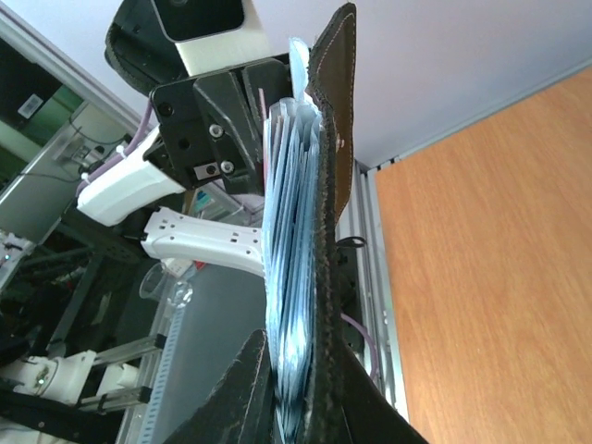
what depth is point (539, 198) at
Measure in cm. 46.5 centimetres
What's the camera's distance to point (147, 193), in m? 0.406 metres
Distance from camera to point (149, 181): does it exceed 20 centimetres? yes
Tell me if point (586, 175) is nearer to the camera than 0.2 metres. no
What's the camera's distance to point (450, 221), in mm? 532 millimetres
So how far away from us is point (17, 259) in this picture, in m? 2.816 metres
